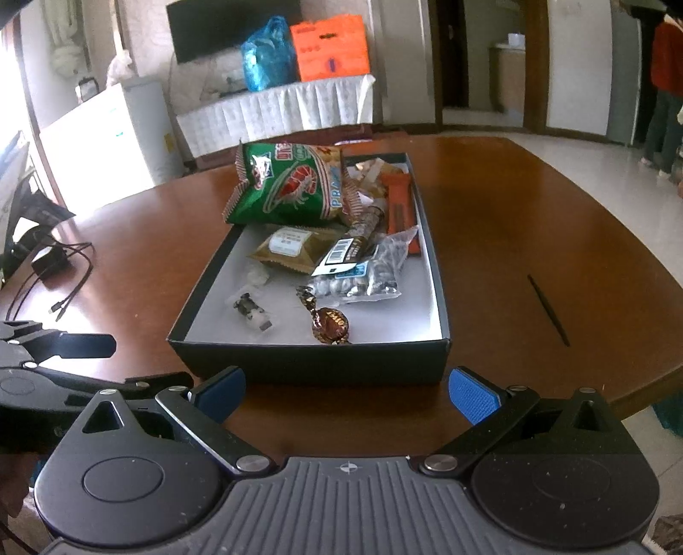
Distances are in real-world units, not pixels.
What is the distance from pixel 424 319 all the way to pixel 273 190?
0.18 meters

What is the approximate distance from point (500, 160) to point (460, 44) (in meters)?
3.21

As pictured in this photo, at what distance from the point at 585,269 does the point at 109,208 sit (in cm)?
85.1

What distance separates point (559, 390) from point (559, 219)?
0.24 m

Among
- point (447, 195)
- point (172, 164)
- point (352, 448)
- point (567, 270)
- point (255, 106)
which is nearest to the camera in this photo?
point (352, 448)

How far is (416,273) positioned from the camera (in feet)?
0.87

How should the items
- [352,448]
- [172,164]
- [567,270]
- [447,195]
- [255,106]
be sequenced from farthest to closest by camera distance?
[172,164] → [255,106] → [447,195] → [567,270] → [352,448]

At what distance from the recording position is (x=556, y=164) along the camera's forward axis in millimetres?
1573

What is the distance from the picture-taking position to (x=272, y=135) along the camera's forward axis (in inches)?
67.20

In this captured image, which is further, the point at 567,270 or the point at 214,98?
the point at 214,98

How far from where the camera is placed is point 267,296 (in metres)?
0.26

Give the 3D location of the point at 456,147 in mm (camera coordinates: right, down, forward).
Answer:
(194, -262, 505)

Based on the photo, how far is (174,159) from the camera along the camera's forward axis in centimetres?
188.4

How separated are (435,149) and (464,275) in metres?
0.33

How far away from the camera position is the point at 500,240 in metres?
0.30

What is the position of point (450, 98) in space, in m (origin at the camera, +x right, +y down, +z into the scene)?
(1.120, -2.111, 2.856)

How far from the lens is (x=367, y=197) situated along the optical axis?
0.35 metres

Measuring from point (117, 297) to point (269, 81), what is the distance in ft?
5.72

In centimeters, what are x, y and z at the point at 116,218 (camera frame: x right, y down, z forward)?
(-44.7, -14.9, 49.3)

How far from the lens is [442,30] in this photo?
232.9 cm

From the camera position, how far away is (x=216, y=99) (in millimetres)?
1812

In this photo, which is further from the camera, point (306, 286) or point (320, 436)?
point (306, 286)

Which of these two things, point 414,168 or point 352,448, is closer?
point 352,448
